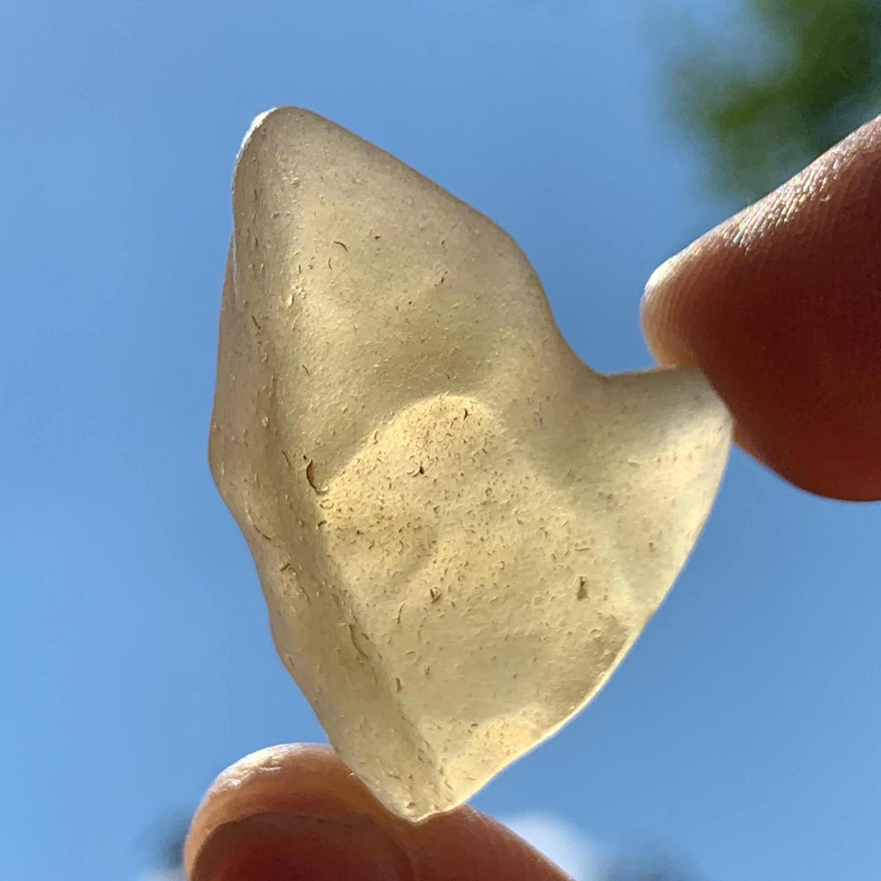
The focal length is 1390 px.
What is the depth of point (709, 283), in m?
0.10
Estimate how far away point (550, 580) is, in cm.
9.4
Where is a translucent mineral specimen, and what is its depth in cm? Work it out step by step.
Pixel: (432, 468)
Opposite edges: (290, 108), (533, 743)
Size in pixels = √((533 − 290)² + (743 − 108)²) = 680 px
Actual size ≈ 4.5 cm
Distance = focal length × actual size ÷ size in pixels = 1390 × 4.5 ÷ 680 = 9.2 cm
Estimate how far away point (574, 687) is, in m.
0.10
